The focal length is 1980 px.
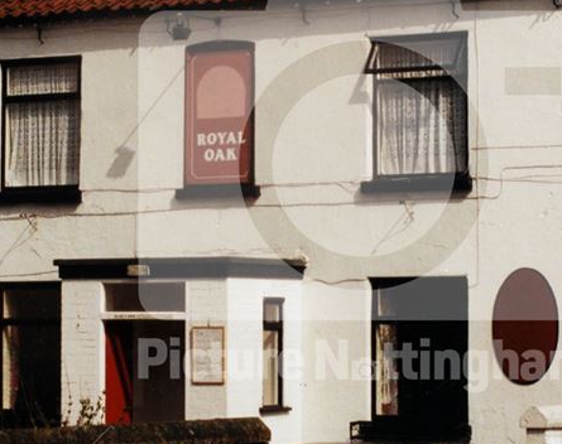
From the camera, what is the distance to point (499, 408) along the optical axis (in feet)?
80.7

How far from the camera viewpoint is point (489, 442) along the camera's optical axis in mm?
24629

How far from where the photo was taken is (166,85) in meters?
27.0

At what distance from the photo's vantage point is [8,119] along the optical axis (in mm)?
28316

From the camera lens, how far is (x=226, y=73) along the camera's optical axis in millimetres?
26560

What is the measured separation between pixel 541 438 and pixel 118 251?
666cm

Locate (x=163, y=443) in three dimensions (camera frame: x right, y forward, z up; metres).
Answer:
(-1.14, 19.41, -2.16)

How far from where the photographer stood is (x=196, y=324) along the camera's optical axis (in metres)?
25.0

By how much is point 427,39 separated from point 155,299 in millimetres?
4873

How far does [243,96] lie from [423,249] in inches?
130

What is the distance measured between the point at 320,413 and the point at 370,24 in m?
5.14

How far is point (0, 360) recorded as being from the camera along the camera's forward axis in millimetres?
27790

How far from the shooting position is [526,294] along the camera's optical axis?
24.6 m

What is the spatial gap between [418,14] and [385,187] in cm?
227

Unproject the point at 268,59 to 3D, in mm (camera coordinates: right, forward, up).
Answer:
(-169, 26282, 2161)

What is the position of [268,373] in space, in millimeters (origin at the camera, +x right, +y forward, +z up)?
(-162, 25742, -1976)

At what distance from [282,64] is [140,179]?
8.62 ft

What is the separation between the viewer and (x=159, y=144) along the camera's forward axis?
27.1 m
